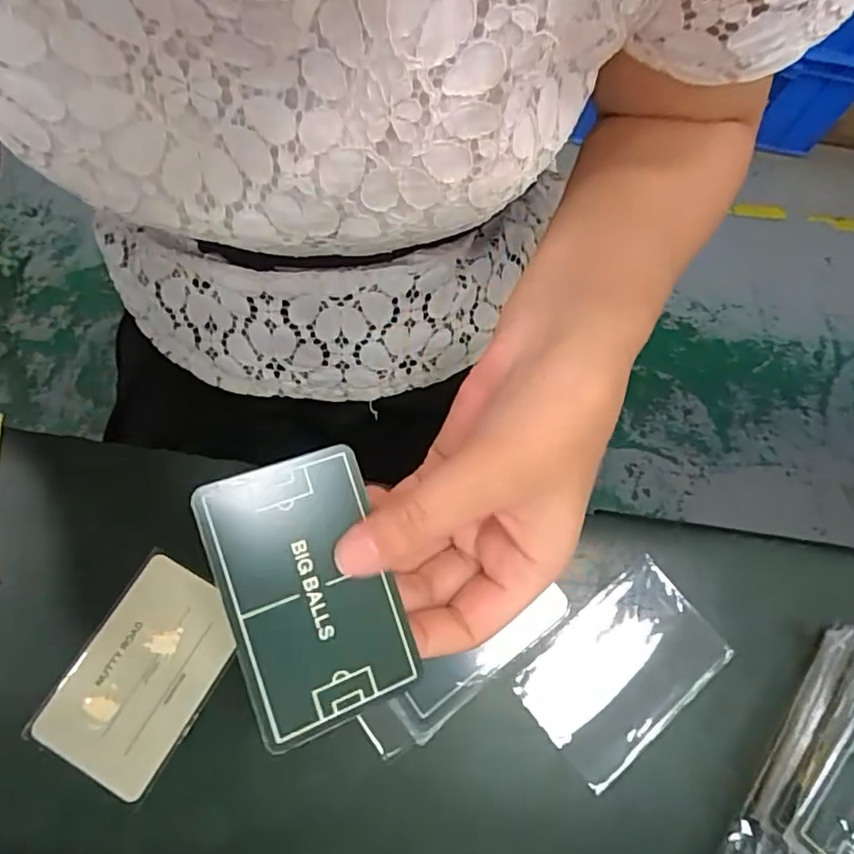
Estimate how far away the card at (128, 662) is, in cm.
25.9
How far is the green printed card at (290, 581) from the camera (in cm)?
19.7
